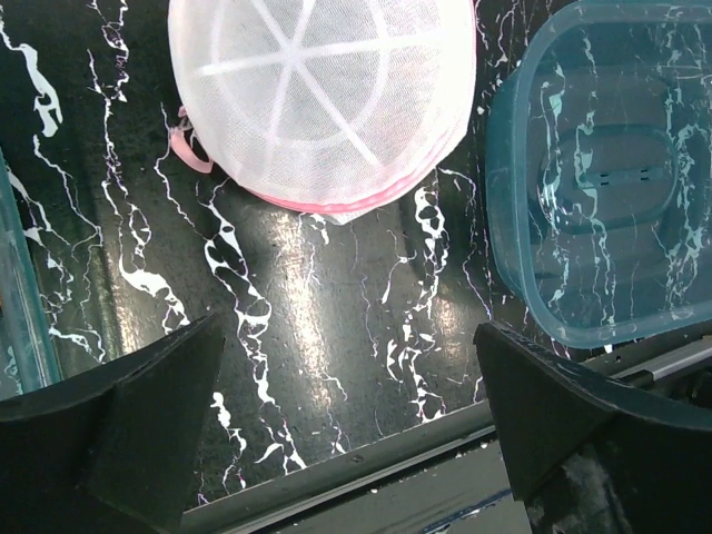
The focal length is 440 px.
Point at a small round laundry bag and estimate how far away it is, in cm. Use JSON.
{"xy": [327, 102], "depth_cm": 21.1}
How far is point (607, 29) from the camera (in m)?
0.310
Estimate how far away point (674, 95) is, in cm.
43.0
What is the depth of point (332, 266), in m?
0.332
